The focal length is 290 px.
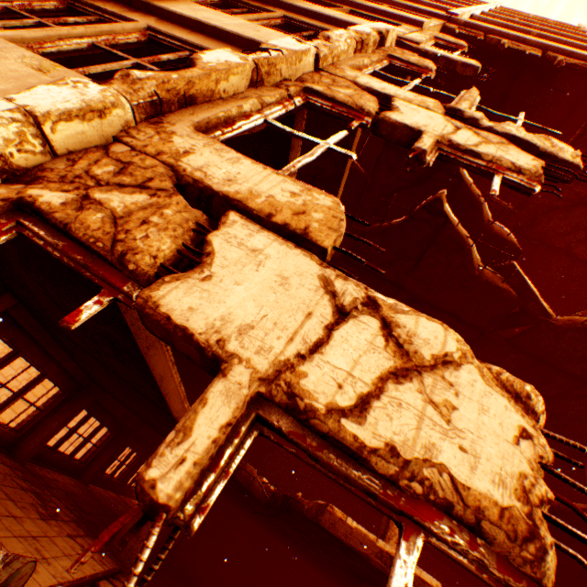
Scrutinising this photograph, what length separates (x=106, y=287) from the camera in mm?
1208

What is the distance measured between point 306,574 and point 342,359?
15.1 meters

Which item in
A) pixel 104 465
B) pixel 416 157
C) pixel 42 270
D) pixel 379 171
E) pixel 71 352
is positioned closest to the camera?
pixel 416 157

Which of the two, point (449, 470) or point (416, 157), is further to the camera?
point (416, 157)

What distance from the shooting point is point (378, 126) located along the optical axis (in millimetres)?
2848

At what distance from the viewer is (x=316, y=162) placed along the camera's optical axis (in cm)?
738

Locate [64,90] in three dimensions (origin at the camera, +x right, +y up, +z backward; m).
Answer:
(-1.26, 1.12, -1.61)

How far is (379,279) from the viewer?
8.70m

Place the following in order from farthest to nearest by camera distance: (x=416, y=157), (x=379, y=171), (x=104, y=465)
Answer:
(x=104, y=465) > (x=379, y=171) > (x=416, y=157)

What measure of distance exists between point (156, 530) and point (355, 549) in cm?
552

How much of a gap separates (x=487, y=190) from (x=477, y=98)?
11.9m

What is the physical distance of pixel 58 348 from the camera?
8180 millimetres

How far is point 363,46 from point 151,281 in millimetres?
4946

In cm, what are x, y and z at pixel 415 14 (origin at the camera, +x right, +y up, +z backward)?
(362, 831, -873)

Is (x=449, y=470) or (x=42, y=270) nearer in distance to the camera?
(x=449, y=470)

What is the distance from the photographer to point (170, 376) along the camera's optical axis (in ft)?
14.6

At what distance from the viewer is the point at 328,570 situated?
29.0 ft

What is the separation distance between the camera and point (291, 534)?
8203 mm

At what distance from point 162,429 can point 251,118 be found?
8.44 metres

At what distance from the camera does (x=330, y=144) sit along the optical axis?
239 cm

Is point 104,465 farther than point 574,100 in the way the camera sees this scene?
Yes

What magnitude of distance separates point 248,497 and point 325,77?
9.47 m

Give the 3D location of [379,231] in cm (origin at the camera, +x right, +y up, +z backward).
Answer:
(226, 163, -775)
